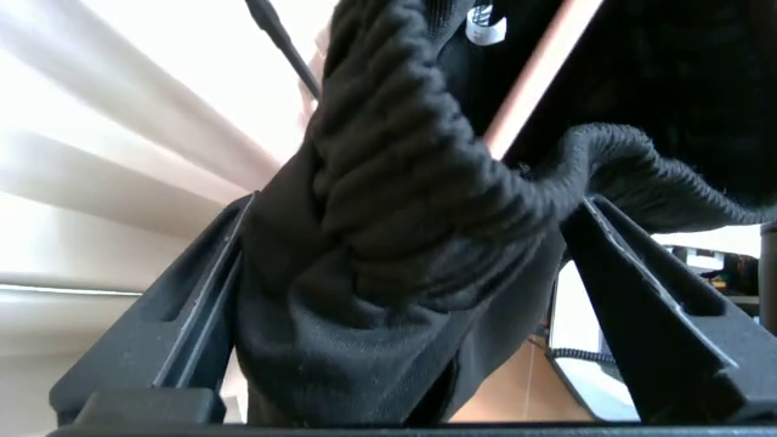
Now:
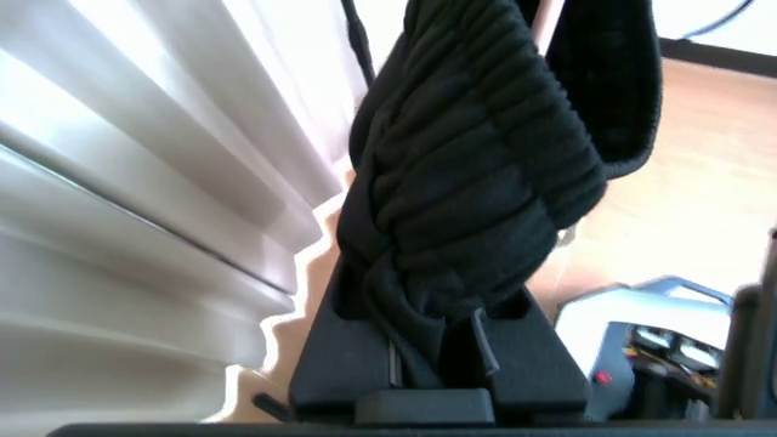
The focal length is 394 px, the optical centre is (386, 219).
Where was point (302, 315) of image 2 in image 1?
hidden
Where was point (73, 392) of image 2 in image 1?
out of view
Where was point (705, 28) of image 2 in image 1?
out of view
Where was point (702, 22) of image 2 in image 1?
out of view
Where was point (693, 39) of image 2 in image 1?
out of view
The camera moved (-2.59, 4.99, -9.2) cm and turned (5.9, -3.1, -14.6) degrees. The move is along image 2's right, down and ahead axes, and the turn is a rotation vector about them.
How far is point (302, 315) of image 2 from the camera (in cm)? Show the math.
Match in image 1: hidden, so can't triangulate
Depth: about 132.0 cm
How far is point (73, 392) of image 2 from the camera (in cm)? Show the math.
Match in image 1: out of view, so can't triangulate
Depth: about 70.7 cm
